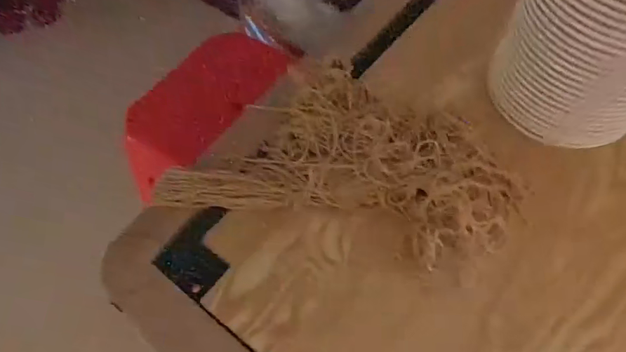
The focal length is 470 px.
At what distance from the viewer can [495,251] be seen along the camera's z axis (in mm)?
428

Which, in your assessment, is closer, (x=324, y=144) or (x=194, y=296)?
(x=194, y=296)

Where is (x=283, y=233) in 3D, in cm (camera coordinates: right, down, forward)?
(-2.9, 5.5, 45.8)

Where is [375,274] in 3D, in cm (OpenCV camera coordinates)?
(5.7, 9.1, 43.5)

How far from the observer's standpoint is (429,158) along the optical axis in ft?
1.51

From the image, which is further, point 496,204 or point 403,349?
point 496,204

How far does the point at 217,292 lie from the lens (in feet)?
1.42

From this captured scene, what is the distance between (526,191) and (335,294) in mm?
215

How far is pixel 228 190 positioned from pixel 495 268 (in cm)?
25.8

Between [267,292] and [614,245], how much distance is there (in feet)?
1.10

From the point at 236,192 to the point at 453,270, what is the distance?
21.6 centimetres

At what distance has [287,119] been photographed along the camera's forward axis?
487 millimetres

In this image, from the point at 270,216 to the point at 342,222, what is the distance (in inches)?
2.78

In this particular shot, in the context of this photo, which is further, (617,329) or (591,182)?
(591,182)

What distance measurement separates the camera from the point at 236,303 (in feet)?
1.41

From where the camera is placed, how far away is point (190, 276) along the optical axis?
17.06 inches

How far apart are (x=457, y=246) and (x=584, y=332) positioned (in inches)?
5.06

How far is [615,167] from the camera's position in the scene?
0.50 metres

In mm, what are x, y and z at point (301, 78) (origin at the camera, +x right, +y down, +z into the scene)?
(-13, -106, 514)

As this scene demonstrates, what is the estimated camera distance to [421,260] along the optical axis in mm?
430

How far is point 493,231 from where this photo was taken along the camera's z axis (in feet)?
1.43
